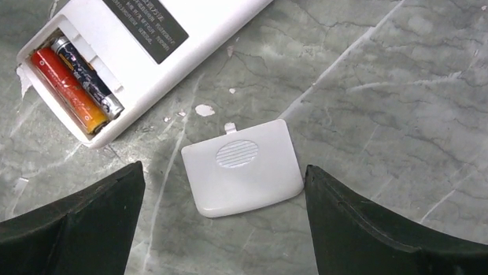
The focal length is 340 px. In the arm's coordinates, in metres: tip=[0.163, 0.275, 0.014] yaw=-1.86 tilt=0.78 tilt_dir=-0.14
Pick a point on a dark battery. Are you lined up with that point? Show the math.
Dark battery: at (64, 48)
Spot straight below the gripper: (226, 169)
Offset right in the picture: about -0.067 m
Offset up in the picture: about 0.054 m
Picture right, in the arm's axes = (cos(yaw), sin(yaw)) = (cos(-1.86), sin(-1.86)) = (-0.285, -0.958)
Picture up, in the arm's axes = (-sin(yaw), cos(yaw)) = (0.958, -0.285)
Move = offset right * picture right + offset up * picture up = -0.067 * (-0.285, -0.958) + 0.054 * (0.958, -0.285) = (0.071, 0.049) m
New position = tip + move = (0.163, 0.275) + (0.071, 0.049) = (0.234, 0.324) m
Length of the move = sqrt(0.071^2 + 0.049^2) = 0.086 m
Lined up (within 0.02 m)? 0.086 >= 0.02, so no
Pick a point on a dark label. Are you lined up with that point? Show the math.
Dark label: at (140, 11)
Spot straight below the gripper: (226, 169)
Offset right in the picture: about -0.030 m
Offset up in the picture: about 0.067 m
Picture right, in the arm's axes = (cos(yaw), sin(yaw)) = (cos(-1.86), sin(-1.86)) = (-0.285, -0.958)
Picture up, in the arm's axes = (-sin(yaw), cos(yaw)) = (0.958, -0.285)
Move = offset right * picture right + offset up * picture up = -0.030 * (-0.285, -0.958) + 0.067 * (0.958, -0.285) = (0.073, 0.010) m
New position = tip + move = (0.163, 0.275) + (0.073, 0.010) = (0.236, 0.285) m
Length of the move = sqrt(0.073^2 + 0.010^2) = 0.074 m
Lined up (within 0.02 m)? 0.074 >= 0.02, so no
